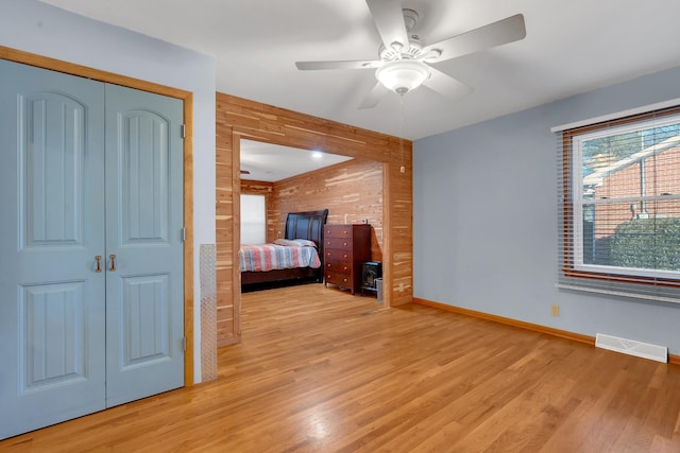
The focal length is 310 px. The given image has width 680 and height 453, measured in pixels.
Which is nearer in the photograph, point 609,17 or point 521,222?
point 609,17

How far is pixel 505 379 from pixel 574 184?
2096 millimetres

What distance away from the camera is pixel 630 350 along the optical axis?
2.71m

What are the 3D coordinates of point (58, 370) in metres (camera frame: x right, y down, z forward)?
(-1.65, 0.85, 1.80)

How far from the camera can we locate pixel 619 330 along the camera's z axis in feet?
9.22

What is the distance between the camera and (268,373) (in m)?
2.40

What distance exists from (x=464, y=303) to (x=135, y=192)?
3.80 metres

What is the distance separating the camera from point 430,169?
4.45 meters

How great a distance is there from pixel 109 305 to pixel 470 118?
3.94 metres

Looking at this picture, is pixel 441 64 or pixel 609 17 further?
pixel 441 64

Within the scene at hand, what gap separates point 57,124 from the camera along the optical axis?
1.80m

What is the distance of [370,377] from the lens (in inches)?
91.5

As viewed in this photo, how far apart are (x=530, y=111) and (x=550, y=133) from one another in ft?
1.14

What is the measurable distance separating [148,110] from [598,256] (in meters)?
4.05

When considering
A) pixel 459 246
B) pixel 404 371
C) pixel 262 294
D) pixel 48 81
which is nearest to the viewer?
pixel 48 81

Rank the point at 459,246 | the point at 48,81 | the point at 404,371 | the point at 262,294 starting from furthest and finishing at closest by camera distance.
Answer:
the point at 262,294 > the point at 459,246 > the point at 404,371 > the point at 48,81

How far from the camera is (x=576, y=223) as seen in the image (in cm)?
310

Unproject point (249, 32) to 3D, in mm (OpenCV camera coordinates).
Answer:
(-614, -1313, 2080)

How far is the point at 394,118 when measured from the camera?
3699 millimetres

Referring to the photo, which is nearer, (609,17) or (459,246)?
(609,17)

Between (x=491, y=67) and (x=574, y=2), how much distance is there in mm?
745

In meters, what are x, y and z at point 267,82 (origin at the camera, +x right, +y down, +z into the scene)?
(-0.66, -1.30, 2.78)

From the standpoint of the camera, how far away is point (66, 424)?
5.84 feet
